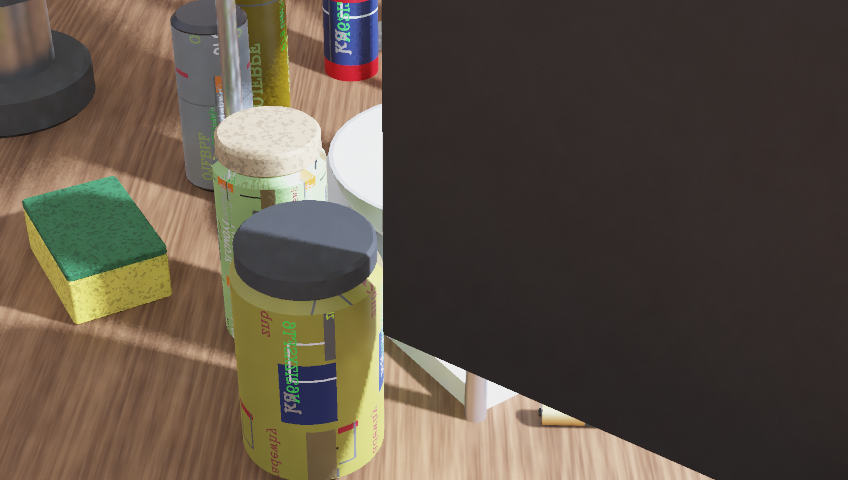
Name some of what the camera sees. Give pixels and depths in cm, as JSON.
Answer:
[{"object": "jar", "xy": [309, 339], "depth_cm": 65.8}]

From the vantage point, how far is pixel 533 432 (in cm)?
75.7

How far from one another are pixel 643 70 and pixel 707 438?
0.175 m

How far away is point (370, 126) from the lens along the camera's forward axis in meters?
0.923

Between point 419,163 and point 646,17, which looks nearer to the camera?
point 646,17

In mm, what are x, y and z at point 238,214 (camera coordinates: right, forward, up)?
(-107, 754, 15)

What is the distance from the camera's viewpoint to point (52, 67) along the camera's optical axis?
1054 mm

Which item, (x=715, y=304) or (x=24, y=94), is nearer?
(x=715, y=304)

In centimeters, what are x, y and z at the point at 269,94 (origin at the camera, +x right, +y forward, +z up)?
(-12.2, 103.6, 11.5)

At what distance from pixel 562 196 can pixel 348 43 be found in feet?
1.856

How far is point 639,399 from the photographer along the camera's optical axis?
59.4cm

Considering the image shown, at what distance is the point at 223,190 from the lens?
75.3 centimetres

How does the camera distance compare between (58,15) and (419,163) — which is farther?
(58,15)

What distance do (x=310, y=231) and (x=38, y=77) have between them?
45.8 cm

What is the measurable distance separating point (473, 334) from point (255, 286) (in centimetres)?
11.2

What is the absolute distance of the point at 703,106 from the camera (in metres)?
0.503

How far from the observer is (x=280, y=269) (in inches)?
25.48

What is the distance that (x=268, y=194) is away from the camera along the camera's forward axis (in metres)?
0.742
